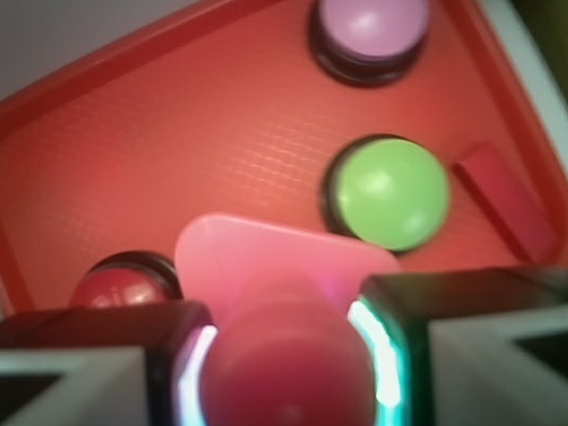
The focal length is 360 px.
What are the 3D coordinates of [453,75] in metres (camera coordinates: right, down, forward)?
(0.128, -0.104, 0.258)

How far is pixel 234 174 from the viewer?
0.253 metres

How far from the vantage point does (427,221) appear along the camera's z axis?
0.223 metres

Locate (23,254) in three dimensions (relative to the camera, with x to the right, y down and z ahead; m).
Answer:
(-0.191, 0.031, 0.250)

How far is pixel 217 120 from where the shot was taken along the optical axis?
254mm

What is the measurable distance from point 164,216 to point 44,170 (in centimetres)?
9.6

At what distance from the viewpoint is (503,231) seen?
251 mm

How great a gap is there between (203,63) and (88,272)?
0.166 metres

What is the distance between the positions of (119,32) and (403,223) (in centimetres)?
24.8

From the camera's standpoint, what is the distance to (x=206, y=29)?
0.823 ft

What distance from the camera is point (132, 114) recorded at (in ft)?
0.829

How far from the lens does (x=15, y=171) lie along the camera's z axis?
0.821 ft

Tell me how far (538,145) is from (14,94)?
0.384 metres

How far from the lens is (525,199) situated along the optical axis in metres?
0.247

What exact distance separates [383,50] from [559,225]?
7.21 inches

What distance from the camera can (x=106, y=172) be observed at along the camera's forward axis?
0.252 meters

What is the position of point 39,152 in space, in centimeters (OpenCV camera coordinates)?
(-18.0, -4.4, 25.1)
